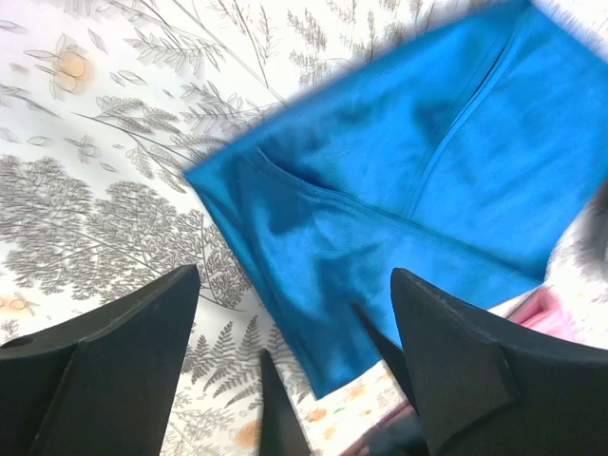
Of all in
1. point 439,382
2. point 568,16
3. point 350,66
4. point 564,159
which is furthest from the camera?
point 564,159

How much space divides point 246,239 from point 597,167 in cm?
28.4

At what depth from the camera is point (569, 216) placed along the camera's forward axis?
31.9 centimetres

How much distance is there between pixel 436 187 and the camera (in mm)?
254

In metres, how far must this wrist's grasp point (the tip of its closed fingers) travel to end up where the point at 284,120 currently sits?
0.087

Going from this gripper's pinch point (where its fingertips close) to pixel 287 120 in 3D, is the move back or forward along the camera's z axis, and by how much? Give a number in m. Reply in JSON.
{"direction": "forward", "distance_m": 0.044}

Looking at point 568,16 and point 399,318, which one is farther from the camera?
point 568,16

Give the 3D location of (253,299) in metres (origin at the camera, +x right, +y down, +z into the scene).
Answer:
(-0.029, 0.046, 0.251)

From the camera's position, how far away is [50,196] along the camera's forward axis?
17.8 cm

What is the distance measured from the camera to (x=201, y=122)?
18.4 cm

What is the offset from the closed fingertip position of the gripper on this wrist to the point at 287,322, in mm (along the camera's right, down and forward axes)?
(-5, 47, 117)

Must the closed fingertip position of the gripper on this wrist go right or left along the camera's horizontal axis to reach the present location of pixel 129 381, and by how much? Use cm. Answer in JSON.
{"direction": "left", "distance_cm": 4.0}

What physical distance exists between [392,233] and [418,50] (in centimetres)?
11.6

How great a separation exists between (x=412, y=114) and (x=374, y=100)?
0.030 meters

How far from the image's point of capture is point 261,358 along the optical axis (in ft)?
0.841

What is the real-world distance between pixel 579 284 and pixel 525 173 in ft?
0.656

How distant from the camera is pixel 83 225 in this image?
0.622 ft

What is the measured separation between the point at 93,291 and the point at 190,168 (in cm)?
9.1

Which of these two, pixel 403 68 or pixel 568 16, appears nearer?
pixel 403 68

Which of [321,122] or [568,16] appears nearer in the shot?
[321,122]

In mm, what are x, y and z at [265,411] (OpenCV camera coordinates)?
(-18, 107, 221)

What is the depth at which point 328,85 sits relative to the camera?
0.195 meters

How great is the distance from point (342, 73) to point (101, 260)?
16.4 cm

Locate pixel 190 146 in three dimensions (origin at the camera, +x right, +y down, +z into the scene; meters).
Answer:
(-0.054, -0.043, 0.188)

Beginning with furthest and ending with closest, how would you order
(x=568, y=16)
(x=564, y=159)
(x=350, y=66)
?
(x=564, y=159), (x=568, y=16), (x=350, y=66)

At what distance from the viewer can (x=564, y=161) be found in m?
0.281

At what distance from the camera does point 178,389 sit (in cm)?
27.0
